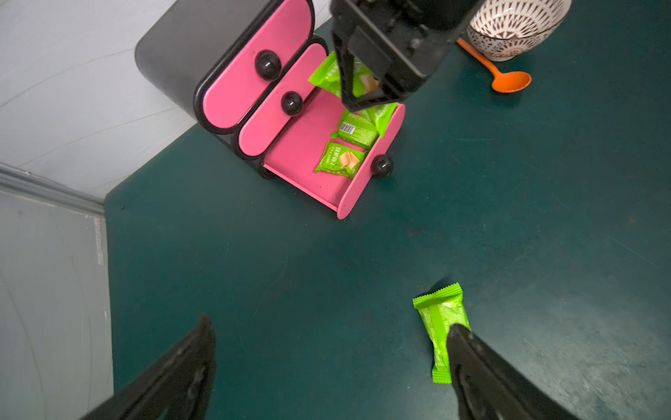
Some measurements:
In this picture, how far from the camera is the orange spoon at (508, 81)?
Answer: about 32.1 cm
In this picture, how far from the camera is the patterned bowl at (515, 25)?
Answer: about 33.5 cm
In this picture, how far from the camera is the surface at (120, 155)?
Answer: about 50.2 cm
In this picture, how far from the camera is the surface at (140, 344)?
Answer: about 37.4 cm
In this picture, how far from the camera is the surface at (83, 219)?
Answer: about 50.1 cm
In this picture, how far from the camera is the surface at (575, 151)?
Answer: about 27.5 cm
